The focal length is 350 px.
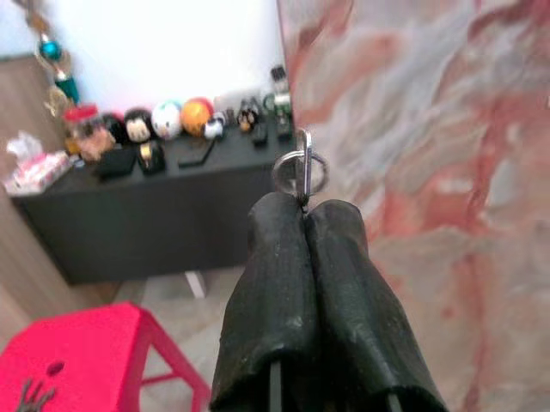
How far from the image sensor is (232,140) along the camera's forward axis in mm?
1034

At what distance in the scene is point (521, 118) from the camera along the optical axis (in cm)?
20.0

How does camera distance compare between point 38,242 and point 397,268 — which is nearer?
point 397,268

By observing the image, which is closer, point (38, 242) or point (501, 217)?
point (501, 217)

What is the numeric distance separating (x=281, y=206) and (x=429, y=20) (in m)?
0.146

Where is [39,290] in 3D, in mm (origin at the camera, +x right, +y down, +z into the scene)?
(-678, 239, 994)

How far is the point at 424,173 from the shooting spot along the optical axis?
0.218 metres

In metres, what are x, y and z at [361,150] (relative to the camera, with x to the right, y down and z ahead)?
(0.051, -0.034, 0.210)

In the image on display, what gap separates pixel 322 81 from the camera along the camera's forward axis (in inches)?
7.48

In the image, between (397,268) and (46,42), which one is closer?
(397,268)

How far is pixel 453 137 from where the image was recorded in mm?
206

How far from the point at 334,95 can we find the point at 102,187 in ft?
2.865

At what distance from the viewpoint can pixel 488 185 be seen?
222mm

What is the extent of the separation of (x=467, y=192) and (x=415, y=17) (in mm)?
114

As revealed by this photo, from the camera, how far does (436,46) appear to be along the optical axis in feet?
0.595

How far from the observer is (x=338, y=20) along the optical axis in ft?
0.574

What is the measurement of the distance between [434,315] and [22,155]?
1.070 m

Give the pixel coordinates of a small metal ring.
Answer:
(300,170)
